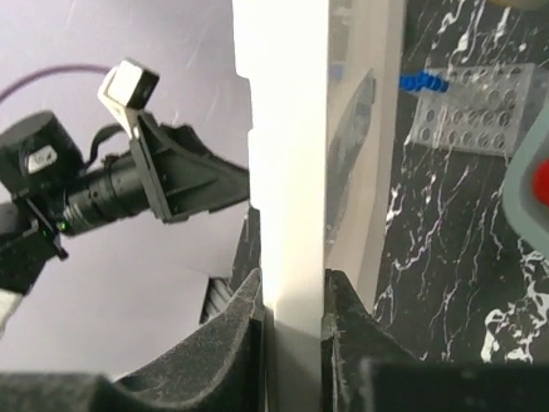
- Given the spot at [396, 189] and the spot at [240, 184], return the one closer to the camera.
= spot at [240, 184]
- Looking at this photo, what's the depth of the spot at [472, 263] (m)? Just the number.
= 0.492
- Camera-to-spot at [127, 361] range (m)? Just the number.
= 1.031
